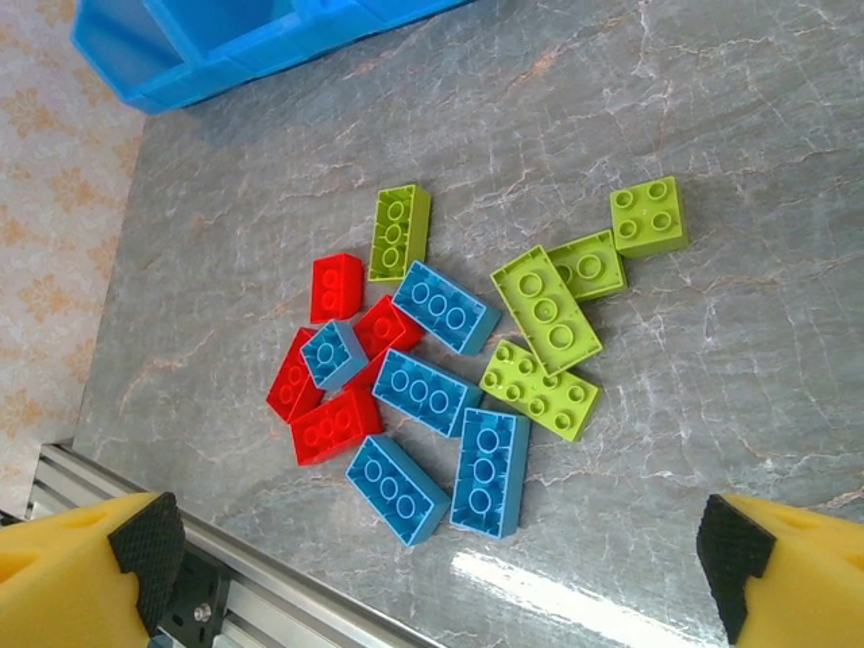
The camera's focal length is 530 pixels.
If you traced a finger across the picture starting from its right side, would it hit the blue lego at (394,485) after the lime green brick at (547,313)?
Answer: yes
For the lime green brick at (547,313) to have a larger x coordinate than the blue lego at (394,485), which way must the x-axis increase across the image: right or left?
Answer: right
